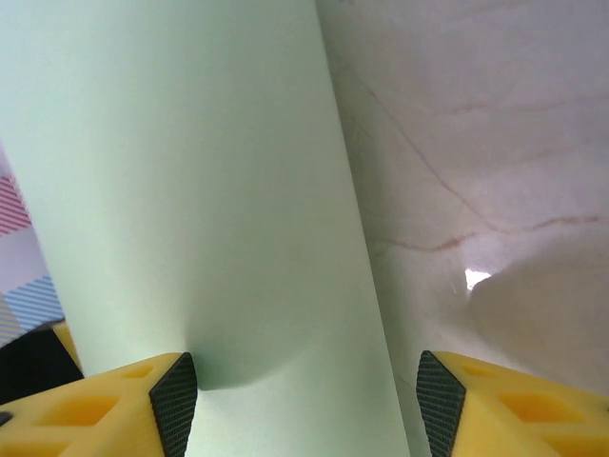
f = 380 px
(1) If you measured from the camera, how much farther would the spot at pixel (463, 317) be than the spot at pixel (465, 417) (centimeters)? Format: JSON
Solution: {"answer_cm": 2.9}
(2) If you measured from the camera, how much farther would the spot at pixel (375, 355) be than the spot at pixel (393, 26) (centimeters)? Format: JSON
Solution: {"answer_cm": 2.6}
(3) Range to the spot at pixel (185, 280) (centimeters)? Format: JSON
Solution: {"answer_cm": 9.2}
